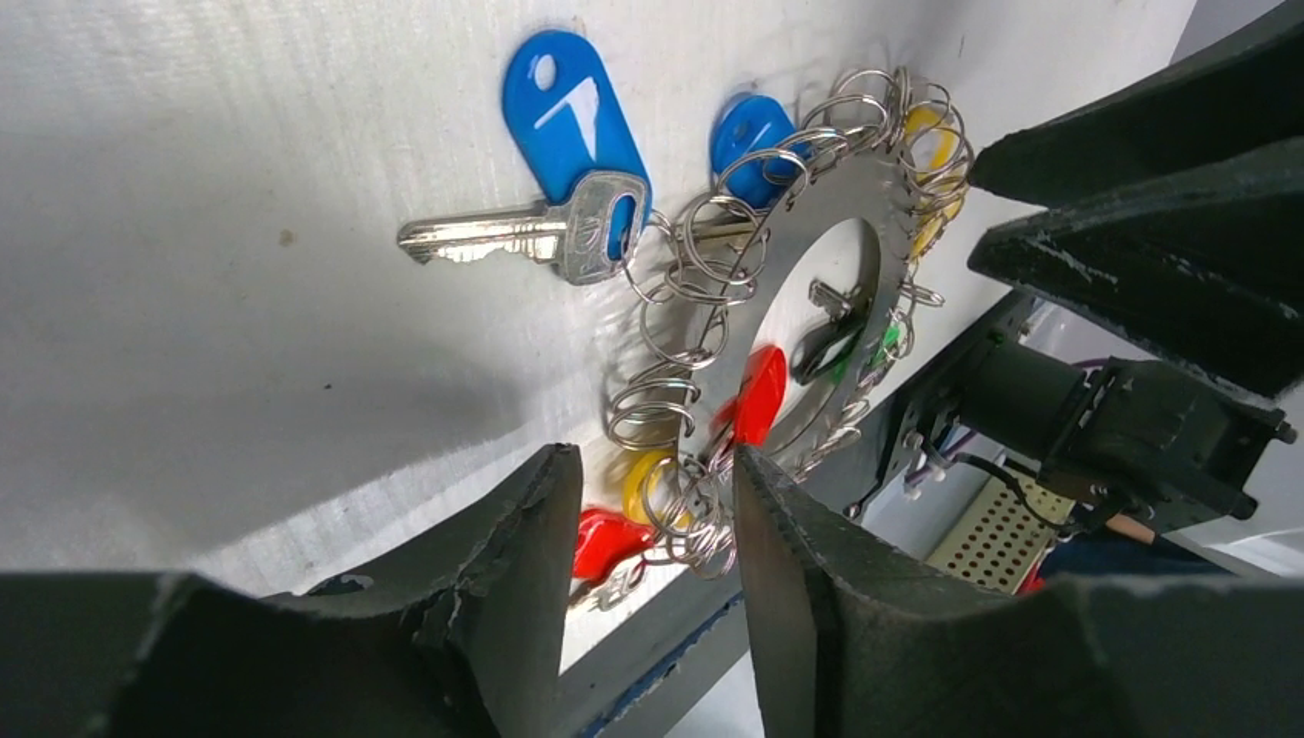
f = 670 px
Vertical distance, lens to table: 11 cm.
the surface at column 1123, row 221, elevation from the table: 9 cm.
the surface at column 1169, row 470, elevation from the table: 13 cm.
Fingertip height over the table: 3 cm.
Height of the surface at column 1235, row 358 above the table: 12 cm.
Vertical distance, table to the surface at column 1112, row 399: 9 cm.
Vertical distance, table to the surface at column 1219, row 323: 11 cm.
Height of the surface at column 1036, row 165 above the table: 5 cm.
